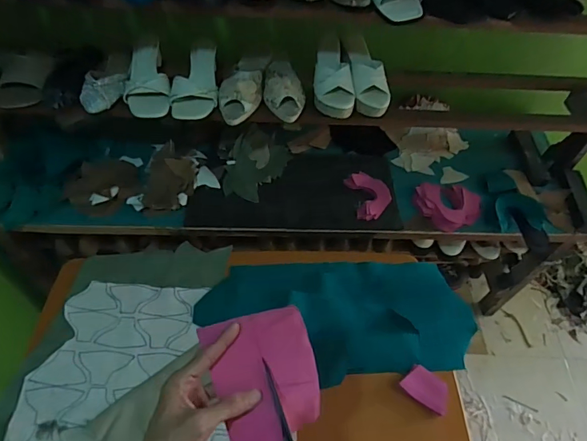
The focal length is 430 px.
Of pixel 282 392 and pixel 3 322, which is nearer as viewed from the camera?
pixel 282 392

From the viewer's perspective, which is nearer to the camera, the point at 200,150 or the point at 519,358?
the point at 200,150

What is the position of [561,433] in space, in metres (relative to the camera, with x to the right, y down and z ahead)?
(0.859, 0.682, 1.375)

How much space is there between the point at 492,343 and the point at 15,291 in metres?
1.571

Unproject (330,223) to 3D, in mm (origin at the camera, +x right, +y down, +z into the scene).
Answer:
(94, 9, 1077)

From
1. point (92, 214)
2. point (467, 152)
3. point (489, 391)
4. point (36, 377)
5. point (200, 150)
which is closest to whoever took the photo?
point (36, 377)

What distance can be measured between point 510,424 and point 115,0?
5.219 feet

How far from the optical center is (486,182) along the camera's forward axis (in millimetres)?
1174

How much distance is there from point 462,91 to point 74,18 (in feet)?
3.697

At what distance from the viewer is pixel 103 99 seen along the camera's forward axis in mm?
862

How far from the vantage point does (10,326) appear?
1230 millimetres

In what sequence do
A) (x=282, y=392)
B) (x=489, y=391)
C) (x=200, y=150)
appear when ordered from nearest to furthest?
(x=282, y=392) < (x=200, y=150) < (x=489, y=391)

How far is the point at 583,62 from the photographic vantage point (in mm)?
1082

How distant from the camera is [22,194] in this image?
3.271 feet

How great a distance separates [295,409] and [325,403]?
27.4 cm

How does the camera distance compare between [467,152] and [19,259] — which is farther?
[467,152]

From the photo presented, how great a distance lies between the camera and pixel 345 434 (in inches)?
26.73

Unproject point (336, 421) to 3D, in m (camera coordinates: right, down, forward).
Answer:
(0.070, 0.325, 0.692)

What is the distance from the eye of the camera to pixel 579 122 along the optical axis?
3.655ft

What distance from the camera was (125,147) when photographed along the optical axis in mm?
1148

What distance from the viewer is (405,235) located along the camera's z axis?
3.606 feet

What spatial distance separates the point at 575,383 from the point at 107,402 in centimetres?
152.0

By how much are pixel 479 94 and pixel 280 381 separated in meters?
1.114
